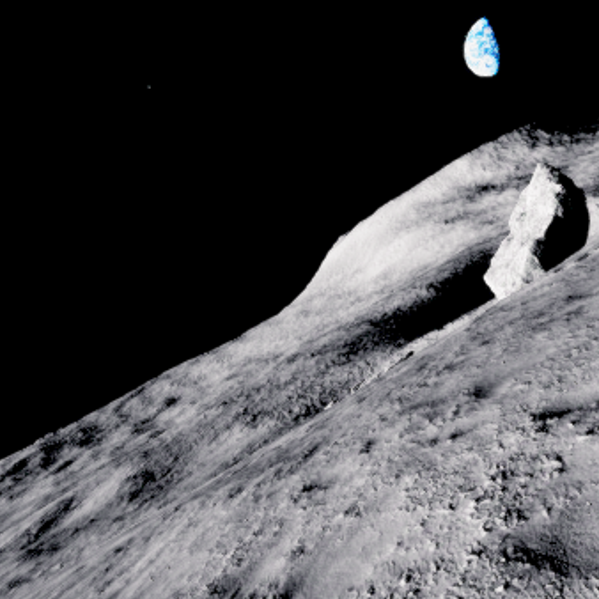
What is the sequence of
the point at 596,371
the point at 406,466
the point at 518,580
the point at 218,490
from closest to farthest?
the point at 518,580 → the point at 596,371 → the point at 406,466 → the point at 218,490

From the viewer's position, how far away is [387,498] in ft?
18.8

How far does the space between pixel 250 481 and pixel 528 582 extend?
9174 millimetres

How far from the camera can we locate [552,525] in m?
3.39

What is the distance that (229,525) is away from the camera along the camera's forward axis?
29.4 ft

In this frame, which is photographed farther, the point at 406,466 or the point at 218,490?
the point at 218,490

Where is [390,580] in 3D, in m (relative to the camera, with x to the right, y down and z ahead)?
(0.69, 2.12, 4.06)

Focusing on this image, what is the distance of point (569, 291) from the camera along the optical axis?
36.6 ft

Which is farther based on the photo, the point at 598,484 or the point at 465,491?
the point at 465,491

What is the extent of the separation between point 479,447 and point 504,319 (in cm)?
794

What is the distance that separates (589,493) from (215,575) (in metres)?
5.00

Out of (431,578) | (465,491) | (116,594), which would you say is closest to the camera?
(431,578)

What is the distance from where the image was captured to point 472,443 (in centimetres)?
568

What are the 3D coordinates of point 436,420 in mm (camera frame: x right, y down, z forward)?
(1861, 1653, 7321)

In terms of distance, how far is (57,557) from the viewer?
218ft

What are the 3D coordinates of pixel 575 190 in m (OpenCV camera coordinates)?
(15.30, -5.93, 30.02)

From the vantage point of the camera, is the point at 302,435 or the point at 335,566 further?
the point at 302,435

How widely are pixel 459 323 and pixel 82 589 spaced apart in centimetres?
6512

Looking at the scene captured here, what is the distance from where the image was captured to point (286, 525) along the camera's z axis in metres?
7.07

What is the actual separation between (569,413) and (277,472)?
6896 mm

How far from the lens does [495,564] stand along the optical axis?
11.1ft

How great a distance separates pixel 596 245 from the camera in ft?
53.3

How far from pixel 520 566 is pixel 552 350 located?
474 centimetres
